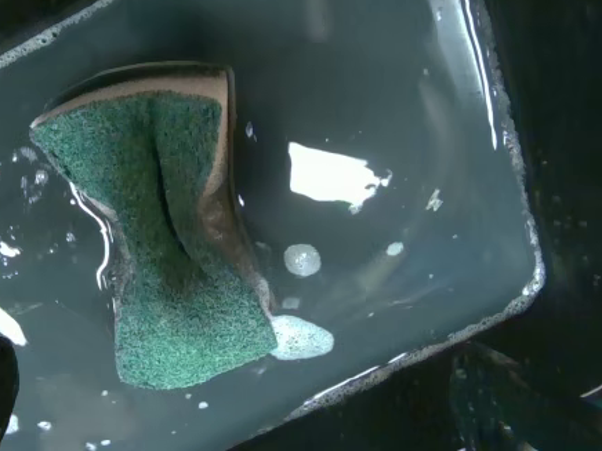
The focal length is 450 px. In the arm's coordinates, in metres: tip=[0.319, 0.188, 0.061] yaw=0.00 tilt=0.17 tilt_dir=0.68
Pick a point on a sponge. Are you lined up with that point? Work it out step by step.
Sponge: at (130, 139)
Going straight down, the gripper lands at: (216, 284)
Offset right in the image ≈ -0.021 m
Offset up in the image ≈ 0.041 m
Image right, in the arm's axes = (cos(yaw), sin(yaw)) = (cos(0.00), sin(0.00)) = (1.000, 0.000)
Image up, in the arm's axes = (-sin(yaw), cos(yaw)) = (0.000, 1.000)
Move = offset right * image right + offset up * image up = -0.021 * (1.000, 0.000) + 0.041 * (0.000, 1.000) = (-0.021, 0.041) m
Goal = tip + move = (0.319, 0.188) + (-0.021, 0.041) = (0.298, 0.229) m
Distance to move = sqrt((-0.021)^2 + 0.041^2) = 0.046 m
Lined up (within 0.02 m)? 0.046 >= 0.02, so no
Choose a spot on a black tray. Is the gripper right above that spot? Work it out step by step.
Black tray: at (575, 338)
Going straight down, the gripper lands at: (216, 284)
Offset right in the image ≈ 0.132 m
Offset up in the image ≈ -0.036 m
Image right, in the arm's axes = (cos(yaw), sin(yaw)) = (cos(0.00), sin(0.00)) = (1.000, 0.000)
Image up, in the arm's axes = (-sin(yaw), cos(yaw)) = (0.000, 1.000)
Move = offset right * image right + offset up * image up = 0.132 * (1.000, 0.000) + (-0.036) * (0.000, 1.000) = (0.132, -0.036) m
Goal = tip + move = (0.319, 0.188) + (0.132, -0.036) = (0.451, 0.152) m
Distance to move = sqrt(0.132^2 + (-0.036)^2) = 0.137 m
Lined up (within 0.02 m)? 0.137 >= 0.02, so no
